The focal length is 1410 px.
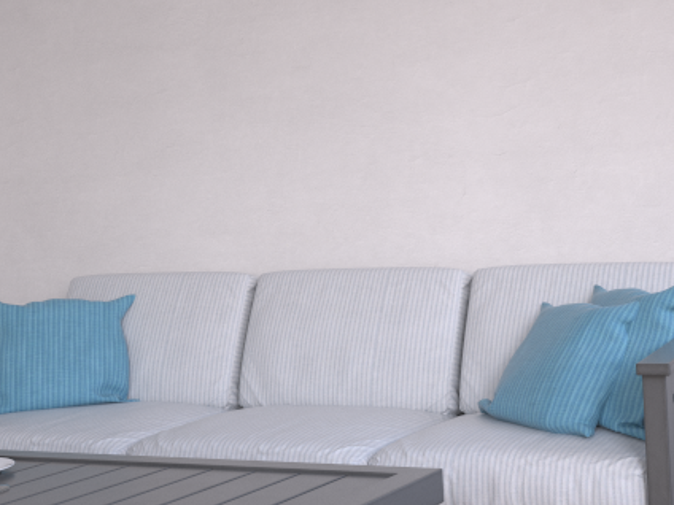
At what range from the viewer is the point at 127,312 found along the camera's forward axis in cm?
423

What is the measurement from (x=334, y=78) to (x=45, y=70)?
1075mm

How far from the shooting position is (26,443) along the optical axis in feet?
12.1

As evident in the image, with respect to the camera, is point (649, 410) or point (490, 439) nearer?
point (649, 410)

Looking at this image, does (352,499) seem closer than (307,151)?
Yes

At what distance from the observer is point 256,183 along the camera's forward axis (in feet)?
14.0

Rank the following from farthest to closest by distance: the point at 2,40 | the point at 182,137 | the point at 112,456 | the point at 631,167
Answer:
1. the point at 2,40
2. the point at 182,137
3. the point at 631,167
4. the point at 112,456

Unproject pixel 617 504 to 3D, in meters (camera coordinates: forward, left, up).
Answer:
(2.92, -0.58, -0.52)

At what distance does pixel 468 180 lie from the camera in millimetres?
3935

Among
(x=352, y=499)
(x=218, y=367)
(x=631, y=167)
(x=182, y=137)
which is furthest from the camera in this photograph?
(x=182, y=137)

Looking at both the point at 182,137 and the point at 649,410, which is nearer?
the point at 649,410

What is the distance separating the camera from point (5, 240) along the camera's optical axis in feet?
15.6

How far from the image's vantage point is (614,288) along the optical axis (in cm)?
351

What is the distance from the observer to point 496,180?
3.89 metres

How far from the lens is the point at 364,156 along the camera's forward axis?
4.09 m

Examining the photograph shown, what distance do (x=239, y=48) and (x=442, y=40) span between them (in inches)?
26.8

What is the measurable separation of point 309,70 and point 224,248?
24.0 inches

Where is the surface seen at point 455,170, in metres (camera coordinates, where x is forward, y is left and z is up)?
(3.95, -0.33, 0.23)

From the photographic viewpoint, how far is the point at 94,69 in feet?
14.9

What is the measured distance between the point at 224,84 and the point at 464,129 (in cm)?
81

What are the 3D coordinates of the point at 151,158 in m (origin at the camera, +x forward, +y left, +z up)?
(4.46, 0.57, 0.30)

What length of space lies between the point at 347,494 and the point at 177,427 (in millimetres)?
1359

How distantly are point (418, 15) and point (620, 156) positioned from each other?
2.38 ft
